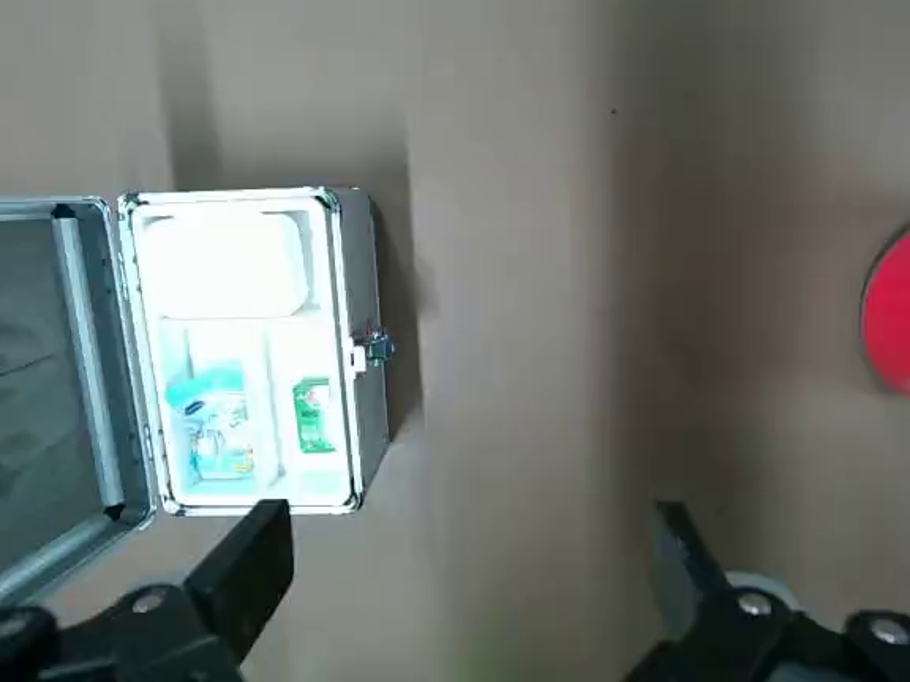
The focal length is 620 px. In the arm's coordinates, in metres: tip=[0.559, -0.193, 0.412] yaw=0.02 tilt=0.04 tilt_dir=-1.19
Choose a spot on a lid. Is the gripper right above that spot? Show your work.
Lid: pixel (75, 491)
Spot straight below the gripper: (499, 291)
Gap right in the picture ≈ -0.307 m
Gap up in the picture ≈ -0.126 m
Picture right, in the arm's axes = (cos(yaw), sin(yaw)) = (cos(0.02), sin(0.02)) = (1.000, 0.020)
Picture up, in the arm's axes = (-sin(yaw), cos(yaw)) = (-0.020, 1.000)
Move = gap right * picture right + gap up * picture up = -0.307 * (1.000, 0.020) + (-0.126) * (-0.020, 1.000) = (-0.304, -0.132) m
New position = tip + move = (0.559, -0.193) + (-0.304, -0.132) = (0.255, -0.325) m
Distance to move = sqrt((-0.304)^2 + (-0.132)^2) = 0.331 m
Lined up (within 0.02 m)? 0.331 >= 0.02, so no
